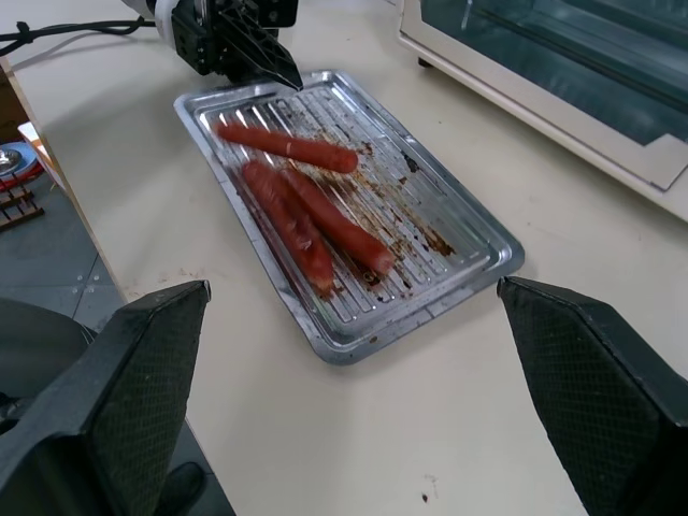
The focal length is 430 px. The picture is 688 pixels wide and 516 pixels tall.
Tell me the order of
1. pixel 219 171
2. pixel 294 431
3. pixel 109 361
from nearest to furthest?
1. pixel 109 361
2. pixel 294 431
3. pixel 219 171

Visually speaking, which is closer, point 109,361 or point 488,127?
point 109,361

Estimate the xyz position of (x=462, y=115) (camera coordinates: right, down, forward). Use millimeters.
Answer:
(111, -127, 376)

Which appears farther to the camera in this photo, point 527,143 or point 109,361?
point 527,143

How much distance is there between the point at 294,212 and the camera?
262mm

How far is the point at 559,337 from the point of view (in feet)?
0.258

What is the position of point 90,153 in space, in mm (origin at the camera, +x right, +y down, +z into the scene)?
(-188, -80, 320)

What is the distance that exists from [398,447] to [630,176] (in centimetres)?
25.0

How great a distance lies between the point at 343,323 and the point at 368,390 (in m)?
0.038

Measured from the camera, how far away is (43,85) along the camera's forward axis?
37.6 centimetres

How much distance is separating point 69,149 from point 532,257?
0.344m

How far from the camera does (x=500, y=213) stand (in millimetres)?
295

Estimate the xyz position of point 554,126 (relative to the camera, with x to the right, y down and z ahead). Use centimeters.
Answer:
(16.7, -10.2, 32.5)

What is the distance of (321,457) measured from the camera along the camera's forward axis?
19.8 cm

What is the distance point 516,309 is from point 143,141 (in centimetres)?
31.9

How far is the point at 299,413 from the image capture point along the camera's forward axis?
21.0cm

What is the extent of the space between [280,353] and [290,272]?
45mm

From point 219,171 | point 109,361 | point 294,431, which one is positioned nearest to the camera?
point 109,361

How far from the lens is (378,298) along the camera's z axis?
24.4 cm

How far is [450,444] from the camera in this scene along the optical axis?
0.199 metres

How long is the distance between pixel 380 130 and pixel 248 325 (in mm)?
195

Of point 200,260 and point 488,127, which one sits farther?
point 488,127

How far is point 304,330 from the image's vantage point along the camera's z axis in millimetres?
223
